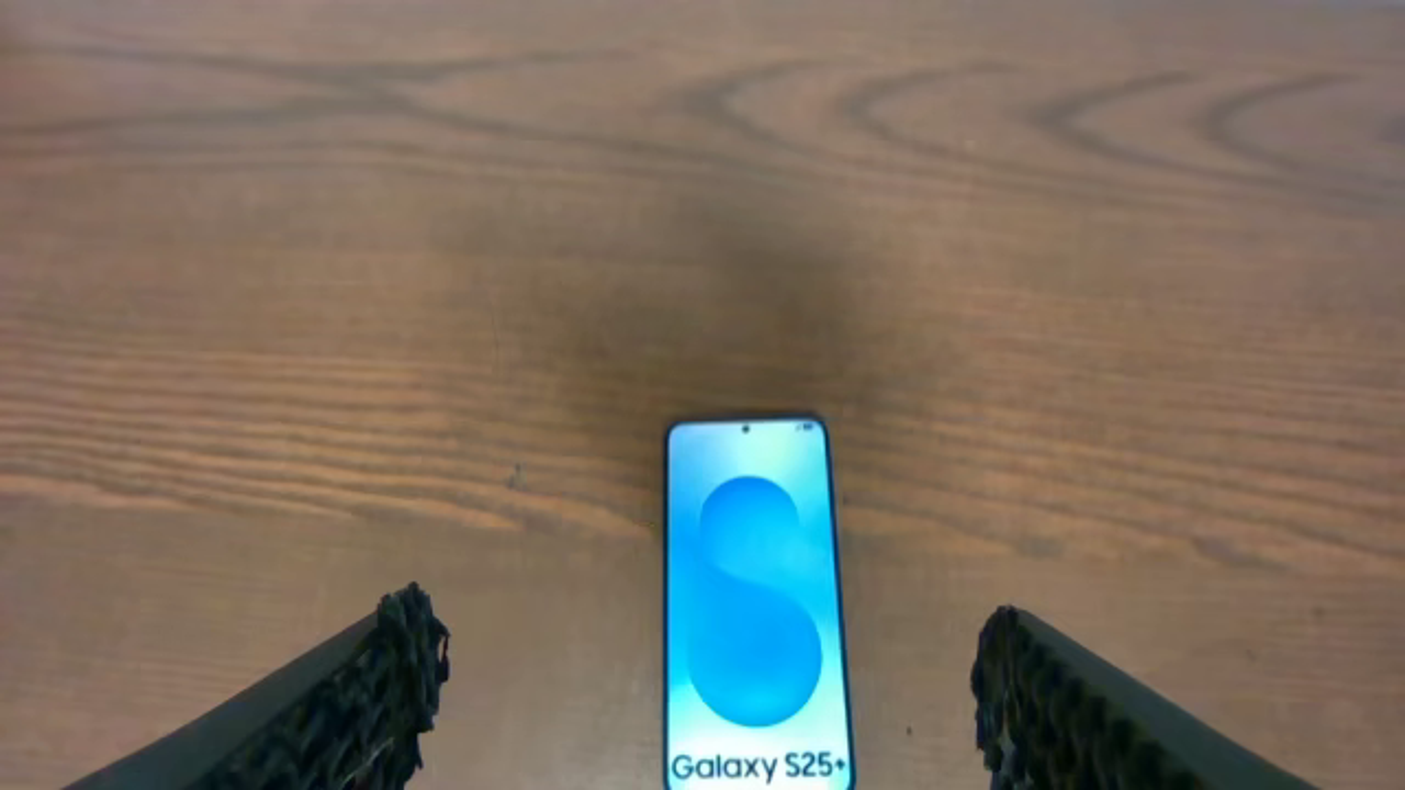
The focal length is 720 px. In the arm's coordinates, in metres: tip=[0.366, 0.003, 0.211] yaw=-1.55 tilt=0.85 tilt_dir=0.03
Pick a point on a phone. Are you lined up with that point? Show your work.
Phone: pixel (754, 604)
Where the gripper would land if lowered vertically: (709, 679)
Gap right in the picture ≈ 0.019 m
Gap up in the picture ≈ 0.030 m
Picture right, in the arm's axes = (cos(yaw), sin(yaw)) = (cos(-1.55), sin(-1.55)) = (0.021, -1.000)
Picture up, in the arm's axes = (-sin(yaw), cos(yaw)) = (1.000, 0.021)
Move = gap right × picture right + gap up × picture up = 0.019 × (0.021, -1.000) + 0.030 × (1.000, 0.021) = (0.030, -0.018) m
Target = tip + move = (0.366, 0.003) + (0.030, -0.018) = (0.396, -0.015) m
Length of the move = √(0.030² + (-0.018)²) = 0.035 m
Lined up (within 0.02 m)? 0.035 ≥ 0.02, so no
